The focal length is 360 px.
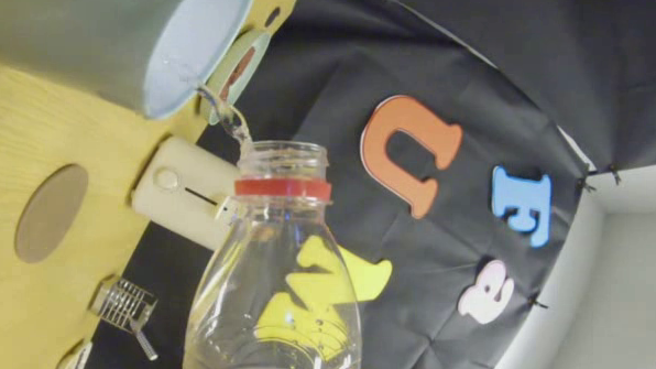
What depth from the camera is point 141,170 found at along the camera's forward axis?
17.80 inches

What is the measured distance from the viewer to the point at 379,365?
98.6 centimetres

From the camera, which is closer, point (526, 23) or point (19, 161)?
point (19, 161)

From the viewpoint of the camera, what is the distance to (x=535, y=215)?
120.3 cm

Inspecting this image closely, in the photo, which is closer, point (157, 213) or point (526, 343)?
point (157, 213)

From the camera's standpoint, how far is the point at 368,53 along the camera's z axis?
0.931m

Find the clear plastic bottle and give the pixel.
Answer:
(272, 344)

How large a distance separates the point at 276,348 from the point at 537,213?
1.384 metres

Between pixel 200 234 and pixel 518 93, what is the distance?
1.170m

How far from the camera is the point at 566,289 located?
1.359 meters

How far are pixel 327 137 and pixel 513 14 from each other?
708 mm

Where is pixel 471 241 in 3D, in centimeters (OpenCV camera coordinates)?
(46.8, 19.3, 108.8)

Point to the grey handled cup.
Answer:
[94, 13]

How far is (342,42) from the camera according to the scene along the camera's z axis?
0.909m

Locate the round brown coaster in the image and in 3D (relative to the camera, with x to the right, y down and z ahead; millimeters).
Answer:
(50, 214), at (-244, 21, 250)

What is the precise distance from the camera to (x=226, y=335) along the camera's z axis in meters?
0.092

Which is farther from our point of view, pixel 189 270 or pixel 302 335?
pixel 189 270

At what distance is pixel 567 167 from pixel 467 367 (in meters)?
0.989

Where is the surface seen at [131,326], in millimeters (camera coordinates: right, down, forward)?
(-326, 267, 494)

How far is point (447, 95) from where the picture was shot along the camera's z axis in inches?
40.31
